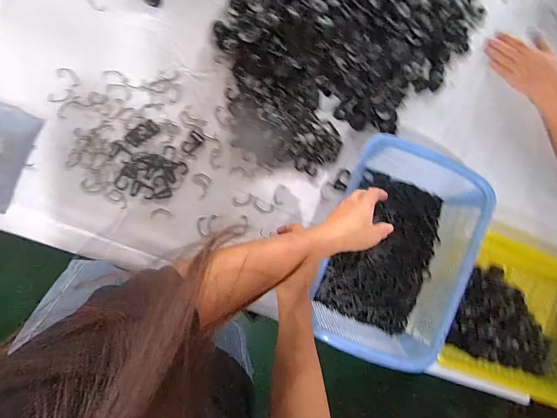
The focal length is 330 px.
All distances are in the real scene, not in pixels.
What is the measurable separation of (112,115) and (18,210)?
0.225 metres

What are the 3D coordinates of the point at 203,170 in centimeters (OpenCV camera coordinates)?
(-14.0, -7.1, 60.2)

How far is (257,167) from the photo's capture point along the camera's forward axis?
2.040 feet

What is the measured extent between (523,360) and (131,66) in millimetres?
945

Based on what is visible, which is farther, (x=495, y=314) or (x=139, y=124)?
(x=495, y=314)

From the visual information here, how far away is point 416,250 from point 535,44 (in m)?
0.481

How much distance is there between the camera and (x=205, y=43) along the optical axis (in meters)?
0.594

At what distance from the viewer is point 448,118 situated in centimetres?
70.5

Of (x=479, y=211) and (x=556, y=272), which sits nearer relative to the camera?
(x=479, y=211)

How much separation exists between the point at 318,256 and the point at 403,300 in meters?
0.366

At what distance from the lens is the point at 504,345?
71.4cm

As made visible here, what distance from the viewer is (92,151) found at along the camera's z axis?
0.555m

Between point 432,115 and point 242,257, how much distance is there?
567 millimetres

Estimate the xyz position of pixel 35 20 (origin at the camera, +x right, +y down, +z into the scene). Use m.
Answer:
(-0.417, -0.322, 0.534)

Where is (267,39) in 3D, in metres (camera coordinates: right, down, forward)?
(-0.023, -0.302, 0.590)

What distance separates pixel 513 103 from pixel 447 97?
0.140 metres

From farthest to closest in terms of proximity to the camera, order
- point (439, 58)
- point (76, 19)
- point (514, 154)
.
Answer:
point (514, 154) > point (439, 58) > point (76, 19)

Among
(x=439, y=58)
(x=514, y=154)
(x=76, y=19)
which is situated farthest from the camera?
(x=514, y=154)

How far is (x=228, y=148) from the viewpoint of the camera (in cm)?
61.3

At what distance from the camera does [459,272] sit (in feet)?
2.053

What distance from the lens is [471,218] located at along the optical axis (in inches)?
24.67

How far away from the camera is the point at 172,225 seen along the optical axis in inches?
23.54

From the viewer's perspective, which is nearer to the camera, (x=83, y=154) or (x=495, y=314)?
(x=83, y=154)
